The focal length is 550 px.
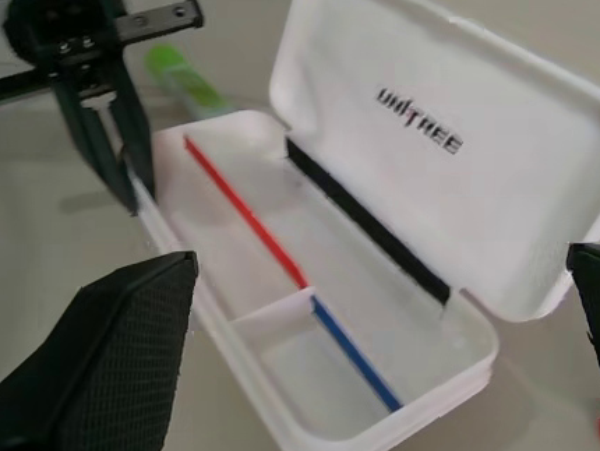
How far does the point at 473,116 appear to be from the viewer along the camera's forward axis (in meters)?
0.208

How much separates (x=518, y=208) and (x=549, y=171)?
18mm

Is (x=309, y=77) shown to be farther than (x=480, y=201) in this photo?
Yes

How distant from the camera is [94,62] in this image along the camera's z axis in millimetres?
257

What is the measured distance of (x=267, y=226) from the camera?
0.912 feet

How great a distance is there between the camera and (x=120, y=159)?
274 mm

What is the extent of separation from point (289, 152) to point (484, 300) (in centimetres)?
13.9

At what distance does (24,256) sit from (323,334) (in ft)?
0.499

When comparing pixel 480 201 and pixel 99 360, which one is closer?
pixel 99 360

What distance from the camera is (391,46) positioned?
240 mm

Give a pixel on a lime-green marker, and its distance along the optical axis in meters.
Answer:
(183,80), 0.382 meters

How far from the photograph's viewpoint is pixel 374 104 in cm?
25.1

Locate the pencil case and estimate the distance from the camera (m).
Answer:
(364, 346), 0.227 m

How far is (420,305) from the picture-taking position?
242 millimetres

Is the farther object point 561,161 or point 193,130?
point 193,130

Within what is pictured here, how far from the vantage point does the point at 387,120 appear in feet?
0.806

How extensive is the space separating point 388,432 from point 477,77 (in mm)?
134

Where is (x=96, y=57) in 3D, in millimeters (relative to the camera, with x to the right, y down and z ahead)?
(-92, -77, 256)

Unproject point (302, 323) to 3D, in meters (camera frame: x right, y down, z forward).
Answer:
(0.001, 0.043, 0.241)
